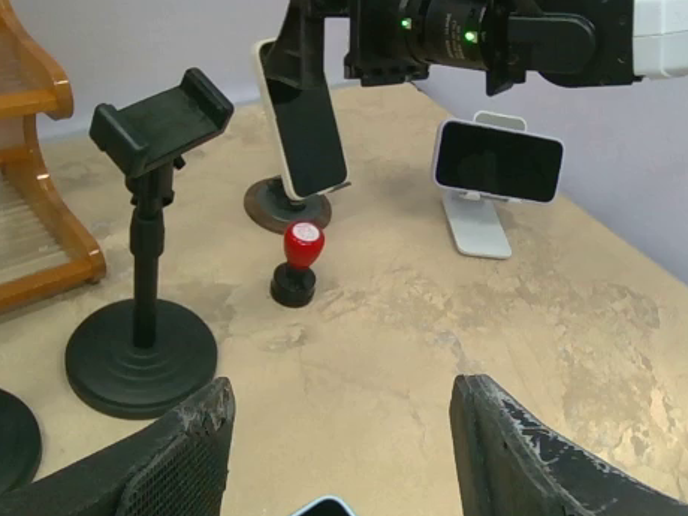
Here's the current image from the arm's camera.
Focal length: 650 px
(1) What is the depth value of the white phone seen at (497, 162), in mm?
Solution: 702 mm.
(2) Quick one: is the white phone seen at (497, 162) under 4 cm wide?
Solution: Nope.
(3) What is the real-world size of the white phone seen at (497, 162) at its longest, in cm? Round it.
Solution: 14 cm.
